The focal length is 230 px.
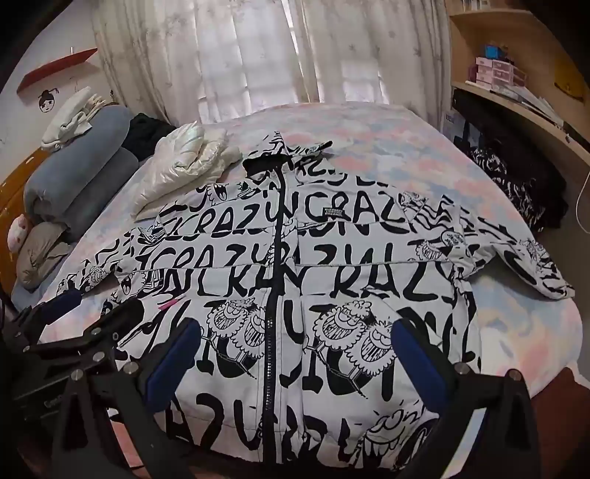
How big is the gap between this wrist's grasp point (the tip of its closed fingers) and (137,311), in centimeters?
10.8

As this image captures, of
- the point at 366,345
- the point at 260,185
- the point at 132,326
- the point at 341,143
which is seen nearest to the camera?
the point at 132,326

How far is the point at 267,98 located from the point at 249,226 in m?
1.242

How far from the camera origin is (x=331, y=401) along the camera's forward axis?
0.608 feet

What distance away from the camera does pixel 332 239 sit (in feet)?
1.292

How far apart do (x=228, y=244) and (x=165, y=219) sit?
0.235 meters

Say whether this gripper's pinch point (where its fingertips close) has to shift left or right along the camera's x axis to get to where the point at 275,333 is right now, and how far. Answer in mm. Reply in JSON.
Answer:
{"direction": "left", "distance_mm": 24}

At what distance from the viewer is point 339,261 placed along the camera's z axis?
0.356 meters

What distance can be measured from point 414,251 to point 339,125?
71.9 centimetres

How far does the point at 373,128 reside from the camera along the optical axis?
0.766 metres

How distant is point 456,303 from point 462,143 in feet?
3.899

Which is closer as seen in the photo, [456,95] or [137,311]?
[137,311]

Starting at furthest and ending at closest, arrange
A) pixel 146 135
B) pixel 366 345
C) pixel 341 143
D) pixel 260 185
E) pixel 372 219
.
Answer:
pixel 146 135 → pixel 341 143 → pixel 260 185 → pixel 372 219 → pixel 366 345

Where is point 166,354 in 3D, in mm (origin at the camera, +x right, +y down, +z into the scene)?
(-54, 42, 76)

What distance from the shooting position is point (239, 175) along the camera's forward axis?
637mm

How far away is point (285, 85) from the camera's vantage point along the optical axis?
1154mm

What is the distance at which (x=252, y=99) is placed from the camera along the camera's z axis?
1.243 metres

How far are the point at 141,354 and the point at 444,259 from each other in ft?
1.521

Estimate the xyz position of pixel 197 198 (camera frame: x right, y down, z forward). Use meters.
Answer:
(-0.254, -0.142, 0.530)

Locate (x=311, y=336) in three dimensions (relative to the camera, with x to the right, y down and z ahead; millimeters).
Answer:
(17, 91, 235)

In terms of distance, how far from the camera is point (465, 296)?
236 millimetres

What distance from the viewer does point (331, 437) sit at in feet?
0.546

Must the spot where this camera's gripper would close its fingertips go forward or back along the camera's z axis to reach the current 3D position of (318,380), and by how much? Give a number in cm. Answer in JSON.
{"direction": "forward", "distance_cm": 7.1}

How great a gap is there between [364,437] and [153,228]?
599 millimetres

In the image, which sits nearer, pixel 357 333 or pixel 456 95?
pixel 357 333

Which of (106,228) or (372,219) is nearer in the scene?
(372,219)

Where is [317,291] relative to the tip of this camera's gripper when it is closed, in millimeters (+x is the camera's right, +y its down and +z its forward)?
(31, 19, 195)
